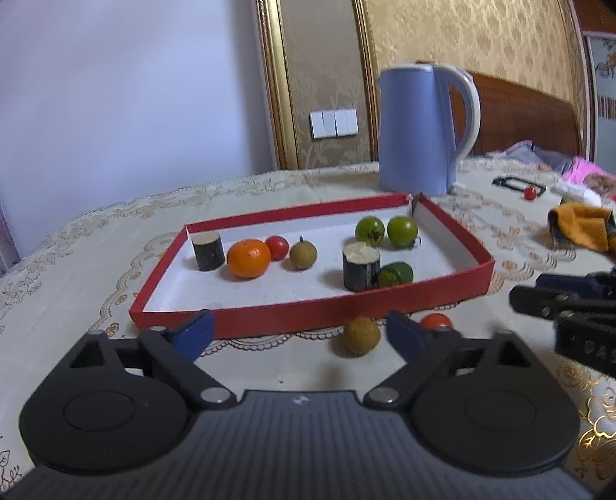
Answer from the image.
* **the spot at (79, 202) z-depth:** 0.84 metres
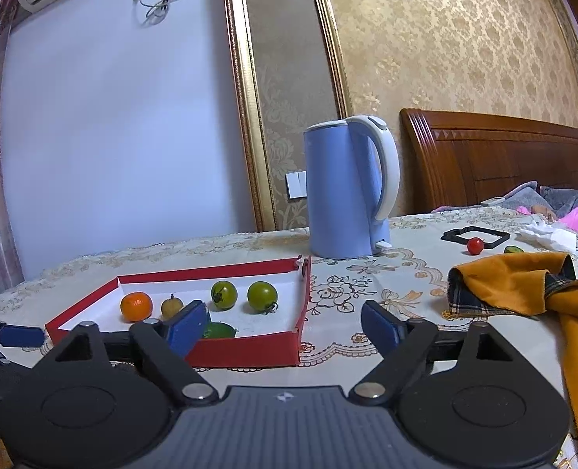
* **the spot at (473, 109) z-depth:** 1.11 metres
